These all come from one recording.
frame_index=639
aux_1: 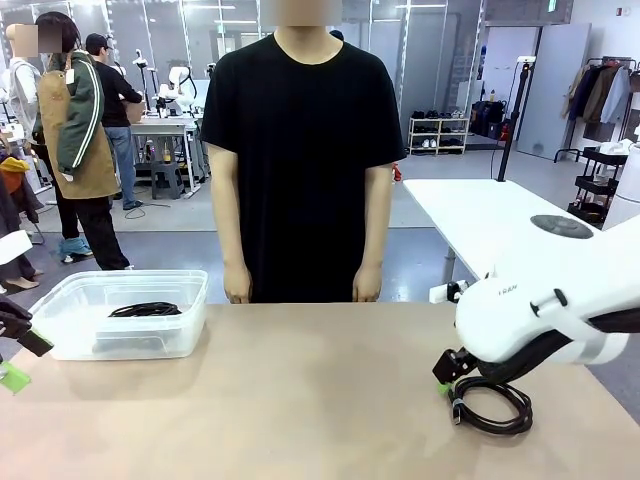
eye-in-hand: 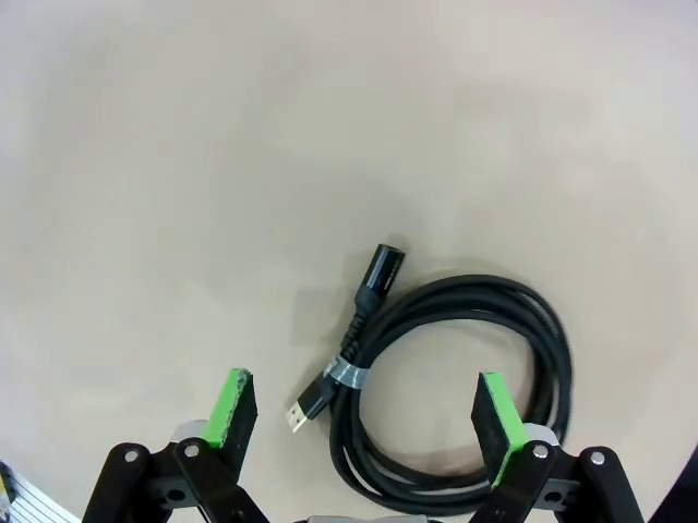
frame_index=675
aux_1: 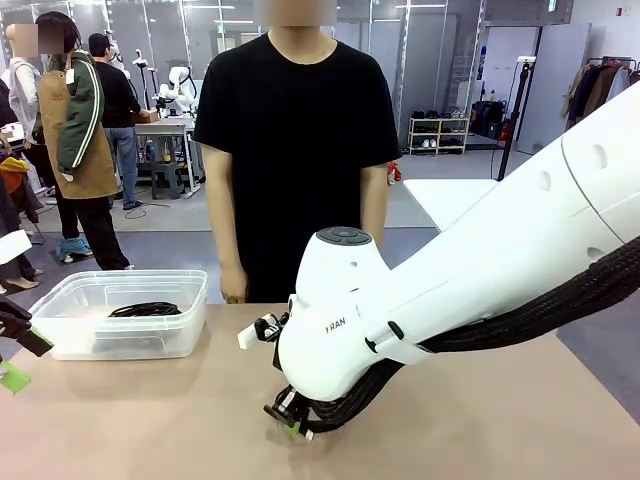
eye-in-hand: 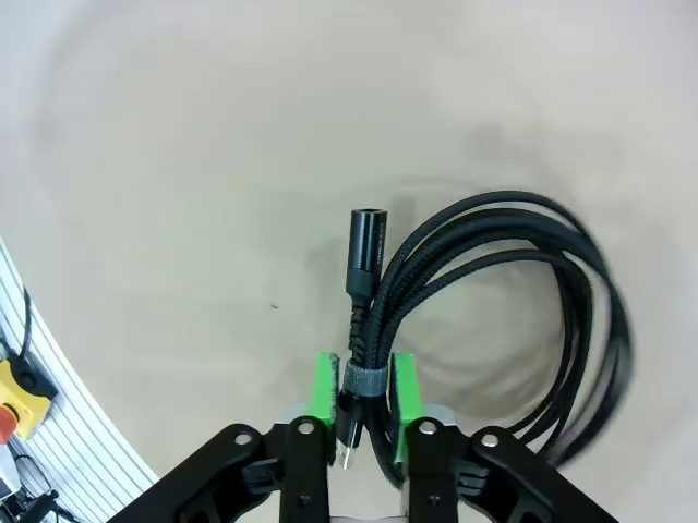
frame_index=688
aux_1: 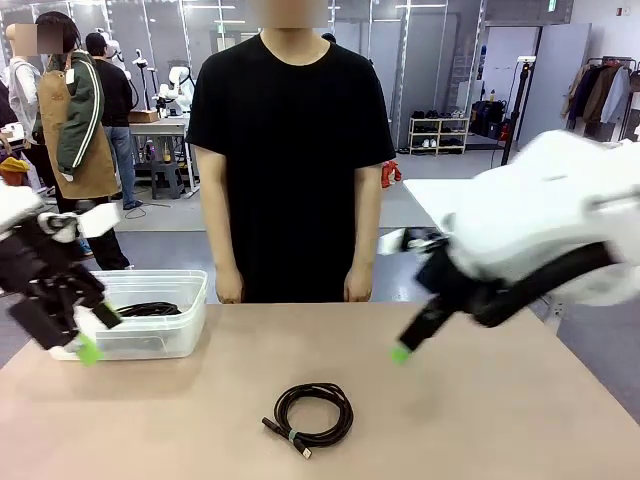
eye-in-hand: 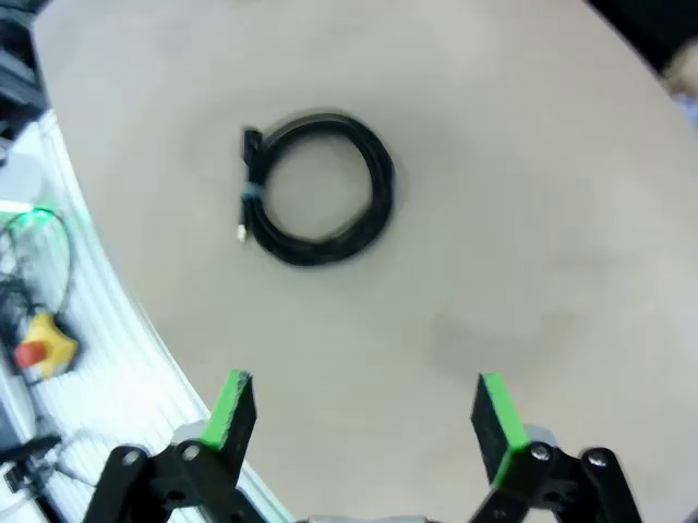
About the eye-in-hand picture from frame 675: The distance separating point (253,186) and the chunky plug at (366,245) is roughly 7.3 centimeters.
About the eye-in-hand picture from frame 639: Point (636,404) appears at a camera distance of 19.8 centimeters.
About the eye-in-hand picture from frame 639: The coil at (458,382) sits 19.6 centimeters from the camera.
